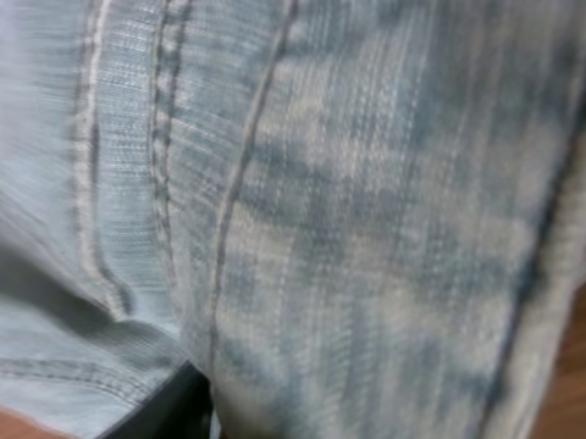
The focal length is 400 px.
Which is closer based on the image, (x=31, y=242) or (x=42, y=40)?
(x=42, y=40)

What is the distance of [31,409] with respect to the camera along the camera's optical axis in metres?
0.238

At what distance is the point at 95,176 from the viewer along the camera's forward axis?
21.2cm

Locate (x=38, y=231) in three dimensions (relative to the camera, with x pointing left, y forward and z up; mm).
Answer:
(144, 228, -7)

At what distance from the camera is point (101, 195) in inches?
8.39

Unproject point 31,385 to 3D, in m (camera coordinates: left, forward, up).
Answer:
(0.155, 0.238, -0.099)

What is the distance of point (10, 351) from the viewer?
0.796ft

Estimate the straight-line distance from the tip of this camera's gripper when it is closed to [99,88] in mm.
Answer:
178

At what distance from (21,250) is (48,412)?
0.096m

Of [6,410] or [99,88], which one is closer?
[99,88]

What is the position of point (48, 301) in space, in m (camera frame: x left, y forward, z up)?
(0.143, 0.235, -0.048)

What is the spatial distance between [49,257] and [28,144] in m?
0.064

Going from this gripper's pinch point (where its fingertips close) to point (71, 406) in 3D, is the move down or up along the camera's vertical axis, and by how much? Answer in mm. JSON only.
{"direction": "down", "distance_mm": 74}

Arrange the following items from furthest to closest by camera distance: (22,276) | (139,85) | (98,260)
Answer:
(22,276)
(98,260)
(139,85)

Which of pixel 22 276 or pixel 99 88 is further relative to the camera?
pixel 22 276

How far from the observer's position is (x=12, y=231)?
0.769 ft

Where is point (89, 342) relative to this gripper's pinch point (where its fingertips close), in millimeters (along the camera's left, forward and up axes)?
(117, 131, -35)

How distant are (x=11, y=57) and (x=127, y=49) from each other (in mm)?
77

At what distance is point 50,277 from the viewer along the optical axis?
0.235 metres

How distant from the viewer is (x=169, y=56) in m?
0.185

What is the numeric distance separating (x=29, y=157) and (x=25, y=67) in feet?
0.158

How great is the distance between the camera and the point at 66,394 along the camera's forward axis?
0.760ft

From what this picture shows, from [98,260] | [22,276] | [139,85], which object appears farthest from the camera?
[22,276]

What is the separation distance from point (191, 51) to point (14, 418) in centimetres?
24.1

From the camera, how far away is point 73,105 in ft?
0.688

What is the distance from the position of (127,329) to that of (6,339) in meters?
0.086
